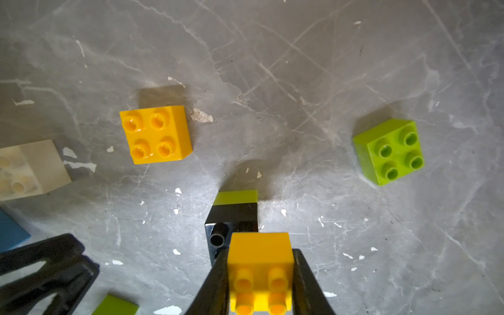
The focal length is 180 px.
**Suppose the green brick at pixel 387,147 is to be moved into the yellow brick at pixel 156,130's column of the photo. Is the needed shift toward the left?**
Yes.

**A person stands opposite the camera, facing it. Is 'reach left from the green brick at pixel 387,147' the right advice for getting the yellow brick at pixel 156,130?**
No.

